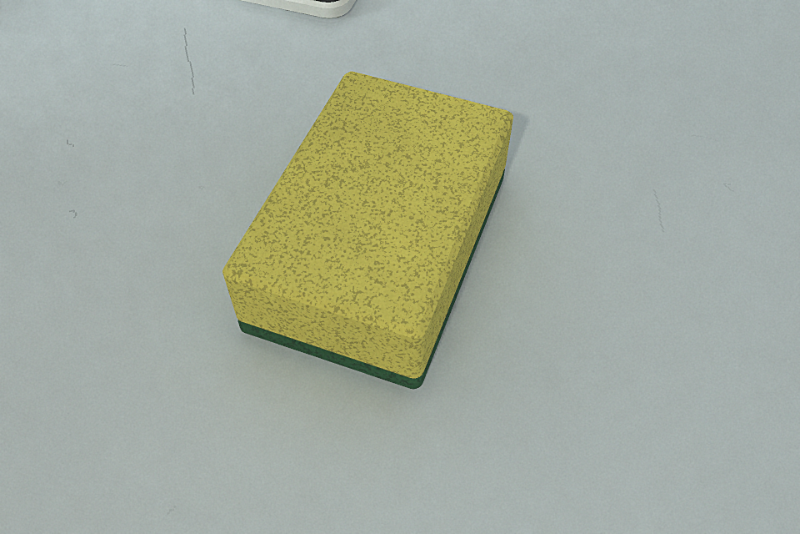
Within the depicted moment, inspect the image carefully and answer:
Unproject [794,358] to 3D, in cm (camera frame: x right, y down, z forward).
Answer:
(12.5, 2.9, 24.4)

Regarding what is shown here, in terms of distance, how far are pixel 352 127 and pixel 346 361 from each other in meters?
0.078

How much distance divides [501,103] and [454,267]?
108mm

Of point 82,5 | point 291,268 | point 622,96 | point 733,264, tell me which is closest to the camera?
point 291,268

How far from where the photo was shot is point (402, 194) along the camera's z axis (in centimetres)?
24.0

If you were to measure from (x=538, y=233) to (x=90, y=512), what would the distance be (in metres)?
0.168

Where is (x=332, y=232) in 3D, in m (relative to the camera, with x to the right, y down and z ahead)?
(-0.020, -0.010, 0.231)

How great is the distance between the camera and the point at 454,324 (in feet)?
0.824

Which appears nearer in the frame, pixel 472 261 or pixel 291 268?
pixel 291 268

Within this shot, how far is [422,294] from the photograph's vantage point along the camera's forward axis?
0.218m

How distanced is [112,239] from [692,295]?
20.0 cm

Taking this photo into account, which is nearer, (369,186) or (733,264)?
(369,186)

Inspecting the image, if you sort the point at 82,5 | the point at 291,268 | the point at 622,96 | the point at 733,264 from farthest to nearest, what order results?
the point at 82,5
the point at 622,96
the point at 733,264
the point at 291,268

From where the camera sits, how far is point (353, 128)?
0.842ft

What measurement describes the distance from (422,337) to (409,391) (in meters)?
0.031

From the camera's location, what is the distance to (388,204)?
237 millimetres

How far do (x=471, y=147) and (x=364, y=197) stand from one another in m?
0.040

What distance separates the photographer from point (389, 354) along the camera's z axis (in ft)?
0.734

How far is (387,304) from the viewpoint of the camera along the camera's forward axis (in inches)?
8.50

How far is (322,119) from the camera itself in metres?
0.259

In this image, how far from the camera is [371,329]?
216mm

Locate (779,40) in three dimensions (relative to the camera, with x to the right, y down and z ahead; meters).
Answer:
(0.165, -0.099, 0.337)
